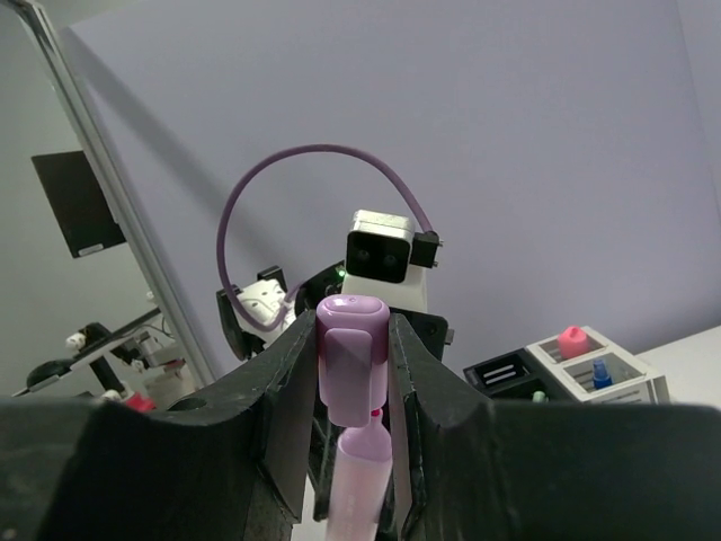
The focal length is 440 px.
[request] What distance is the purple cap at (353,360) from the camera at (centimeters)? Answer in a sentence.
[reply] The distance from the camera to the purple cap at (353,360) is 14.0cm.
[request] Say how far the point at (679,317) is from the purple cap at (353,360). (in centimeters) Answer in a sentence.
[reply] The segment joining the point at (679,317) and the purple cap at (353,360) has a length of 95.2cm.
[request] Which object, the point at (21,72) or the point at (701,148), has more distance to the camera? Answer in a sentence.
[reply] Between the point at (21,72) and the point at (701,148), the object deeper in the scene is the point at (21,72).
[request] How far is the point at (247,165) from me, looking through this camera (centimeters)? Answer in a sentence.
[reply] The camera sees the point at (247,165) at a depth of 77.4cm.
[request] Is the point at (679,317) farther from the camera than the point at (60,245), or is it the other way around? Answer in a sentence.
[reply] Ranking the point at (679,317) and the point at (60,245) by depth, the farther comes out as the point at (60,245).
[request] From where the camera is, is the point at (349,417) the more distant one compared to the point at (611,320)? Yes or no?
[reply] no
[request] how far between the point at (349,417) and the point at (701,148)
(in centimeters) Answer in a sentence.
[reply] Measured in 3D, the distance from the point at (349,417) to the point at (701,148) is 93.6cm.
